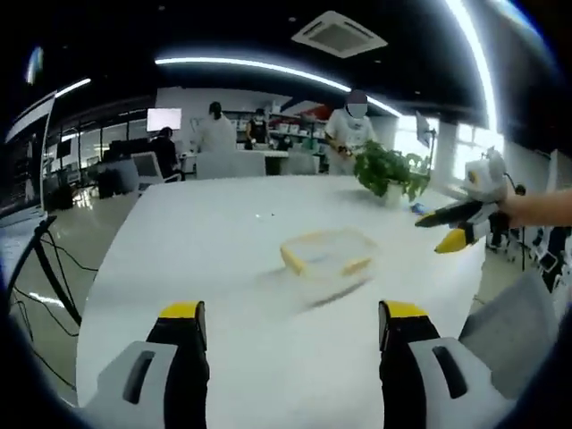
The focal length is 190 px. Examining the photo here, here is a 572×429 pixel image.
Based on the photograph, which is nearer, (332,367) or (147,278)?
(332,367)

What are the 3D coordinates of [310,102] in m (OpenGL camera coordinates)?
(0.590, 3.518, -5.196)

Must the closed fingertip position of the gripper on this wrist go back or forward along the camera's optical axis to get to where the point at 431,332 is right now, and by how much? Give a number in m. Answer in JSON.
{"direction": "back", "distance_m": 0.068}

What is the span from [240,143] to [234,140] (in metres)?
2.588

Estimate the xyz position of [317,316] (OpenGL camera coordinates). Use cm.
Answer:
(3.9, -15.5, -25.6)

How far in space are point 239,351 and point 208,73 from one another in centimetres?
505.0

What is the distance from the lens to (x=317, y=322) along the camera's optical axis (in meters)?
0.247

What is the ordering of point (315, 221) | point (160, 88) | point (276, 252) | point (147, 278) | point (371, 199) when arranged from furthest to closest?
1. point (160, 88)
2. point (371, 199)
3. point (315, 221)
4. point (276, 252)
5. point (147, 278)

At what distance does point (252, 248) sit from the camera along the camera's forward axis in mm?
421

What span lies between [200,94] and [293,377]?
5454 millimetres

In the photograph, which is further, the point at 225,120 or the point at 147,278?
the point at 225,120

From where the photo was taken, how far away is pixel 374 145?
838 millimetres

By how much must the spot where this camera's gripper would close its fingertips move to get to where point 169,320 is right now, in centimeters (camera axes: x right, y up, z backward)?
(-6.2, -0.5, 5.2)

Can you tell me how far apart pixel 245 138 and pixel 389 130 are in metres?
4.307

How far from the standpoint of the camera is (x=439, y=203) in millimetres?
1052

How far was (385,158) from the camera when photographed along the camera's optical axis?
2.492 ft

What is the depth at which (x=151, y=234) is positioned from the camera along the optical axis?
40.8 centimetres

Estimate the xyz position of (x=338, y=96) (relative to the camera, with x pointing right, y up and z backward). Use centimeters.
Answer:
(142.5, 362.7, -487.6)

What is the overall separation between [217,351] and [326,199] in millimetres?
730

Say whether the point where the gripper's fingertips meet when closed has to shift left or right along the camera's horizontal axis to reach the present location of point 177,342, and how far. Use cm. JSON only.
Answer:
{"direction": "left", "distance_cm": 4.7}

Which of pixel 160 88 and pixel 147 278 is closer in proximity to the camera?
pixel 147 278

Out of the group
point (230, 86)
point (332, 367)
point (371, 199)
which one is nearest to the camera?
point (332, 367)

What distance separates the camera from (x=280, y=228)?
1.720 ft

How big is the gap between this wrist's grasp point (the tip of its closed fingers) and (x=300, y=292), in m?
0.199

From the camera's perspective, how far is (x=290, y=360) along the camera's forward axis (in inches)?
7.24

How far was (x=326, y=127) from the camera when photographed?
168.9 cm

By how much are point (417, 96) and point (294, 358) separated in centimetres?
534.5
